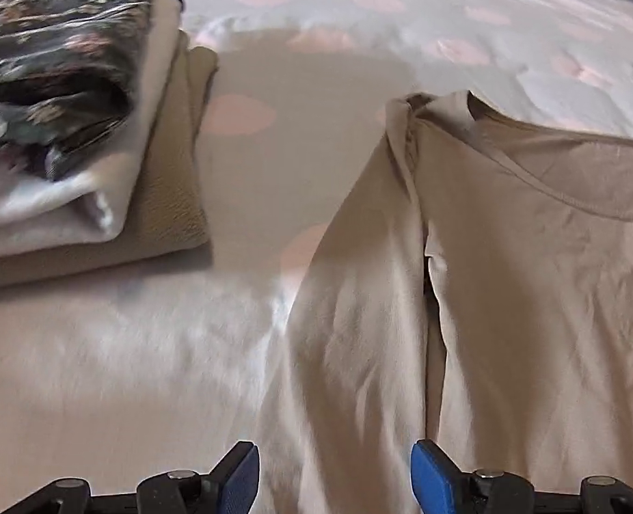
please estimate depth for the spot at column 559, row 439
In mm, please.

roughly 212 millimeters

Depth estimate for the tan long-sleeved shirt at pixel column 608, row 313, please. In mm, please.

roughly 266 millimeters

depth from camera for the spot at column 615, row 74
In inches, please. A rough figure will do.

roughly 21 inches

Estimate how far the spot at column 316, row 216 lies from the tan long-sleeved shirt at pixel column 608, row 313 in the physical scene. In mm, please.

roughly 189 millimeters

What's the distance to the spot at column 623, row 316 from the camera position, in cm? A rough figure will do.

roughly 27 centimeters

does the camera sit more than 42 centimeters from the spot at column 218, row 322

no

